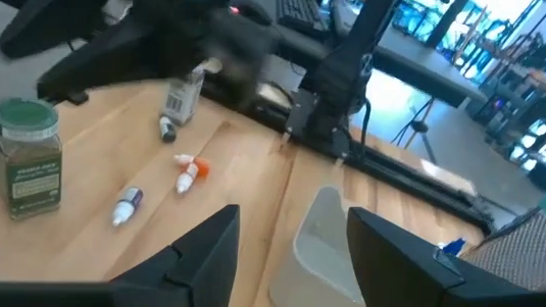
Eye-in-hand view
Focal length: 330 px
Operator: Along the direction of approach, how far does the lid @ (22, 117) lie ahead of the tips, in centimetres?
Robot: 15.8 cm
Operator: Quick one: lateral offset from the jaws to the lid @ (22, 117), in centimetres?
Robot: left by 20.5 cm
